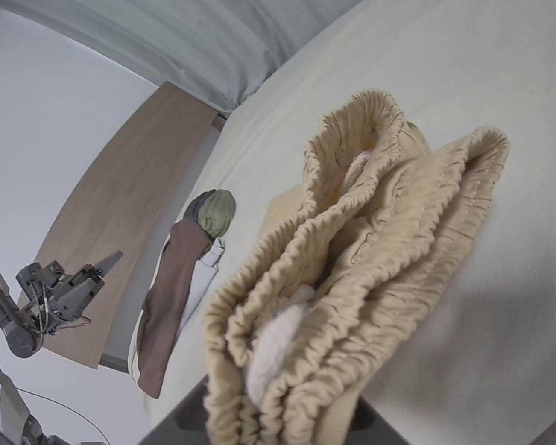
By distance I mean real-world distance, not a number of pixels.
Q: distance between the point at (163, 188) and the point at (109, 383)?
879 mm

Q: distance between the point at (292, 49) and the point at (396, 57)?
914 mm

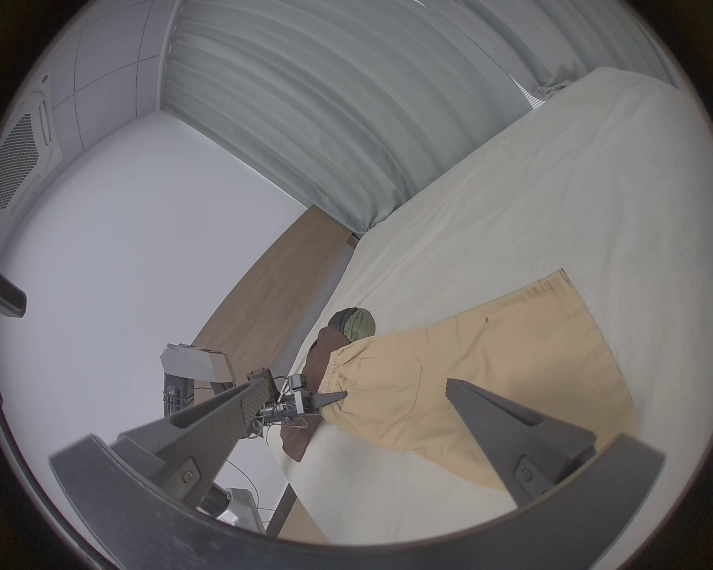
Q: distance between the point at (244, 251) and the point at (330, 323)?
762 mm

Q: distance between the point at (193, 311) and the point at (373, 340)?
951 mm

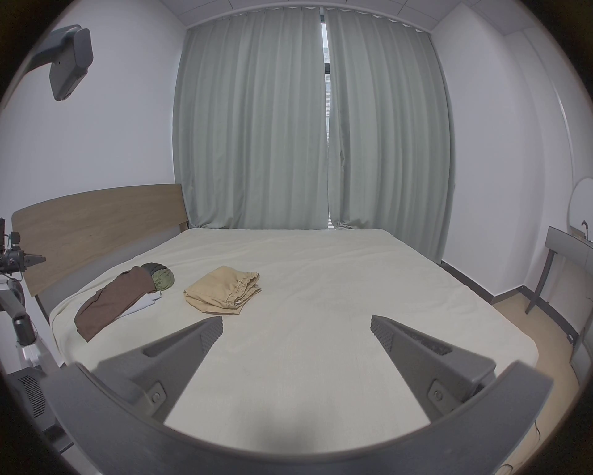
Q: distance between the point at (379, 255) and the point at (408, 149)?
1089 mm

Q: distance between the point at (266, 223) and the point at (285, 368)?
1305 mm

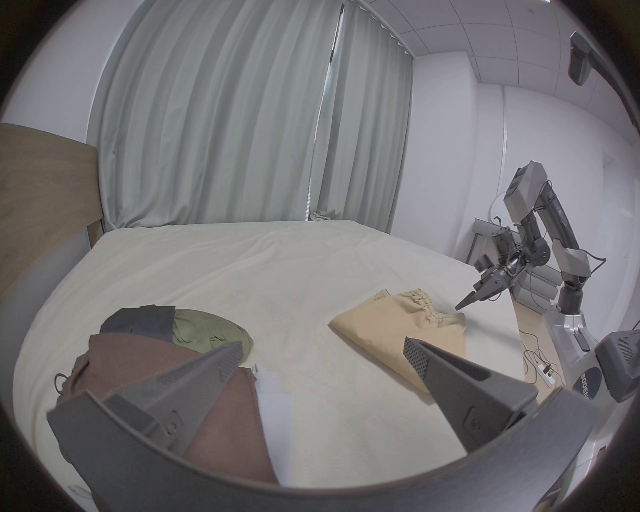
Q: distance between the point at (413, 379) and the point at (366, 388)?
78 mm

Q: distance between the point at (442, 383) and the point at (464, 197)?
2390 mm

